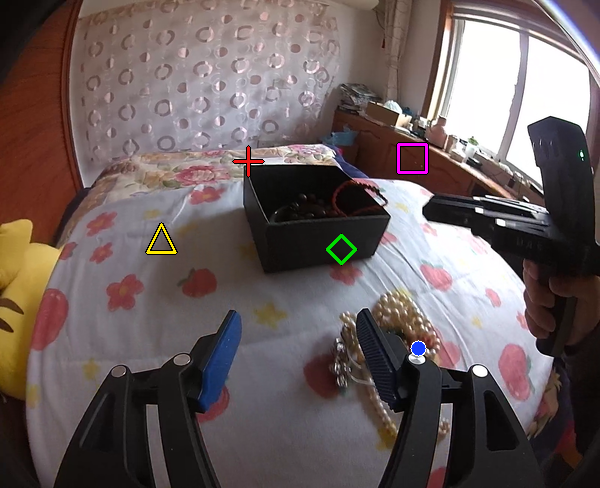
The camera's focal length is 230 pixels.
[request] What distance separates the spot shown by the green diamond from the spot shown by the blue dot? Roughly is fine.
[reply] 12 centimetres
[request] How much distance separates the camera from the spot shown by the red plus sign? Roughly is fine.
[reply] 112 centimetres
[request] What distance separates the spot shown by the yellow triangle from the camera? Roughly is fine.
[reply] 23 centimetres
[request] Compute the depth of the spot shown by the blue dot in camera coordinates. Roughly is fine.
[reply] 17 centimetres
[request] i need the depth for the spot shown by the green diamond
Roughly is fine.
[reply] 23 centimetres
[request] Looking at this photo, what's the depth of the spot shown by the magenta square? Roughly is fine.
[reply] 136 centimetres
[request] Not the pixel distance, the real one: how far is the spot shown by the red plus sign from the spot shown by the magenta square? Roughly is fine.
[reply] 109 centimetres
